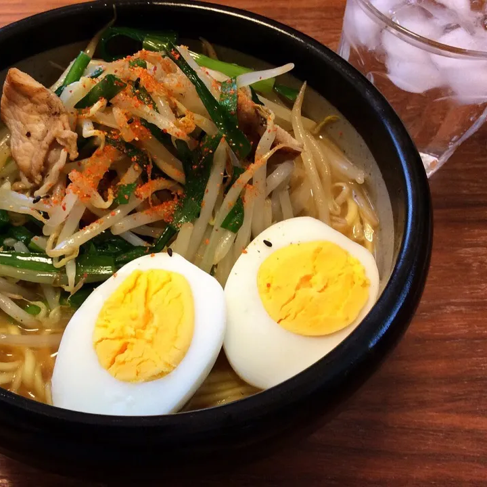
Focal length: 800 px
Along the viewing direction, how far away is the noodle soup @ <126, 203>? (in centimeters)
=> roughly 25.1 centimeters
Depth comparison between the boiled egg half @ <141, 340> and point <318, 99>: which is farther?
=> point <318, 99>
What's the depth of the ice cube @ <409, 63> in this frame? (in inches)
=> roughly 10.8 inches
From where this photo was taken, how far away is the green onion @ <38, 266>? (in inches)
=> roughly 9.8 inches
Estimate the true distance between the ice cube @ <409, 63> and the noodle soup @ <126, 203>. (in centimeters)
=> roughly 11.0 centimeters
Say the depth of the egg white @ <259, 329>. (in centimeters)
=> roughly 22.9 centimeters
